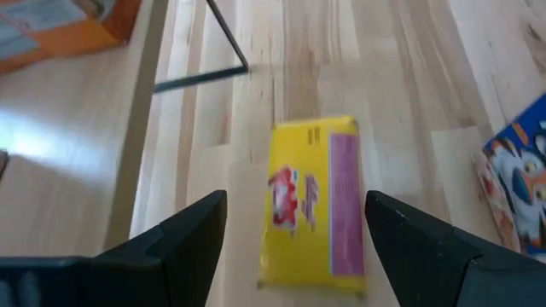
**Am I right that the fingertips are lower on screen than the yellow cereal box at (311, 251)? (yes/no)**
No

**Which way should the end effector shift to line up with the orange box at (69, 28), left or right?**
Left

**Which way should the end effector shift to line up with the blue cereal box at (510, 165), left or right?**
Right

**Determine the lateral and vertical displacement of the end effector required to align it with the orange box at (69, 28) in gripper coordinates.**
10.5 centimeters to the left; 6.7 centimeters up

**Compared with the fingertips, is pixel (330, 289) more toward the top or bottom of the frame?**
Bottom

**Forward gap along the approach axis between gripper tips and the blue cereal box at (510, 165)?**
5.7 centimeters

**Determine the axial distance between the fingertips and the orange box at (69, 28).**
4.1 centimeters

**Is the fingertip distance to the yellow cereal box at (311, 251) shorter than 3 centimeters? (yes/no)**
Yes

